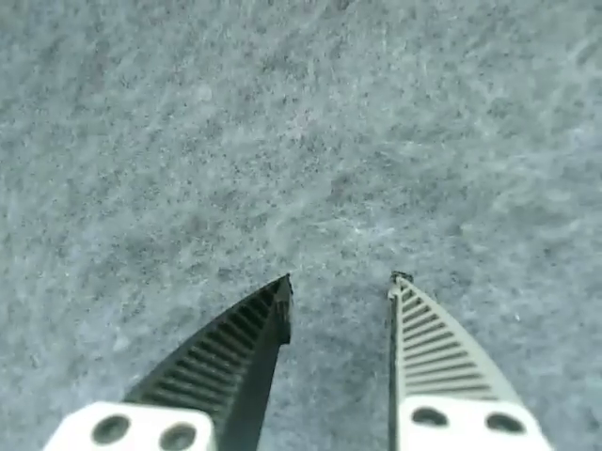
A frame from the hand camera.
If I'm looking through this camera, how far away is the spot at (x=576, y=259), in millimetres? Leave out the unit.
113

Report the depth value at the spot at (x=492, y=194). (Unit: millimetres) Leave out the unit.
120

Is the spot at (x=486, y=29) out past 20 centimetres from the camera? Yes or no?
No

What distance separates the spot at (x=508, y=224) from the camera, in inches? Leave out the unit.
4.7

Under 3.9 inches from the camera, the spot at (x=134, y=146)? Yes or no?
No

